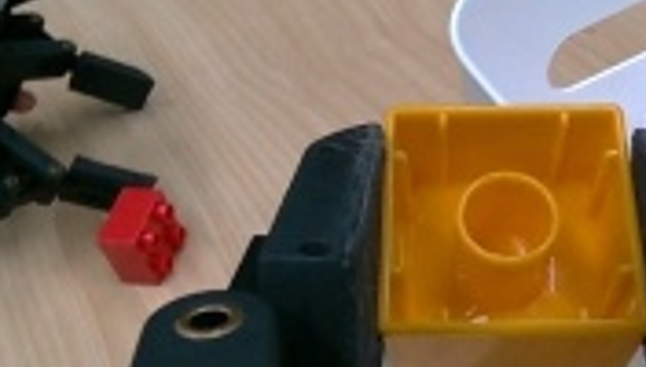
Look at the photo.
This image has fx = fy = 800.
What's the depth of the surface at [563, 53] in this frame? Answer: 42.5cm.
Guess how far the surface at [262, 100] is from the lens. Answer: 45.2cm.
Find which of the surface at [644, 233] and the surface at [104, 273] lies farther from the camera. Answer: The surface at [104, 273].
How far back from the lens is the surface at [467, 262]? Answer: 10.1cm.
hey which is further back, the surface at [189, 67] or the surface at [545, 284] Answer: The surface at [189, 67].
